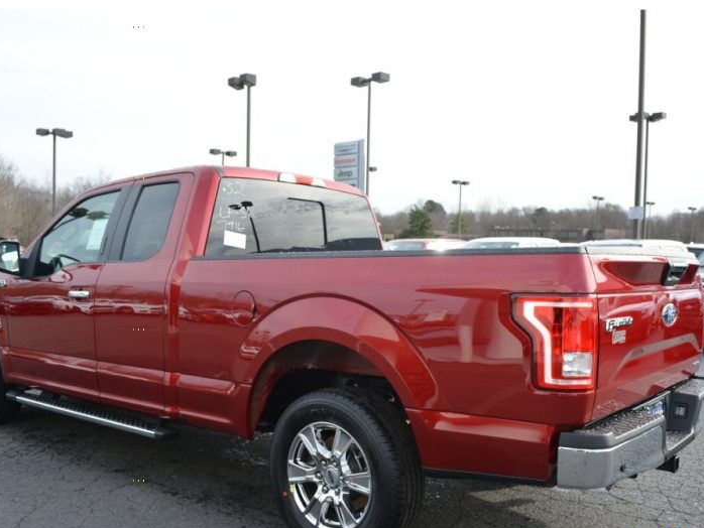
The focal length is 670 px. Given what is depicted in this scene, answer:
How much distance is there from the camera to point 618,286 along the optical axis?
2.89 m

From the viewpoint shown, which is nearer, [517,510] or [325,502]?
[325,502]

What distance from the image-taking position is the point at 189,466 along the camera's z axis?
465 centimetres

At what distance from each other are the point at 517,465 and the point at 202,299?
1.98 meters

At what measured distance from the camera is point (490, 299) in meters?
2.78

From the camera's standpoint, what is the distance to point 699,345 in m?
3.95

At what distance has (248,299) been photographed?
3.62 metres

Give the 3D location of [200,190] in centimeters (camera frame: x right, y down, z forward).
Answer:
(-96, -46, 418)

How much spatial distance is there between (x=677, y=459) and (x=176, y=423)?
2.89 meters

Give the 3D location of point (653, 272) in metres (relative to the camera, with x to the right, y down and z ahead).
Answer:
(1.45, 0.04, 3.24)

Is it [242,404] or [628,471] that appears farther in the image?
[242,404]

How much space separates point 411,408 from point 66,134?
101 feet

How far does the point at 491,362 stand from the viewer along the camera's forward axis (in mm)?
2775

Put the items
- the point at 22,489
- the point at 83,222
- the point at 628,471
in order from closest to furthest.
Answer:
the point at 628,471 → the point at 22,489 → the point at 83,222

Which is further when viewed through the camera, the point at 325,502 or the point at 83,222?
the point at 83,222

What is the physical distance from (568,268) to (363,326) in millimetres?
975

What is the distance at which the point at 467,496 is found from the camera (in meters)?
4.17

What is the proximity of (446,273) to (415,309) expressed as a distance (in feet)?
0.72

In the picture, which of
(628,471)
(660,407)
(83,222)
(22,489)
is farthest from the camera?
(83,222)

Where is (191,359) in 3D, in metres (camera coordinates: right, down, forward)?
(-0.95, 0.56, 3.91)

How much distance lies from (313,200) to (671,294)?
2458 mm

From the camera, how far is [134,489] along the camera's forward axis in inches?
163

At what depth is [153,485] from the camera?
4.23m
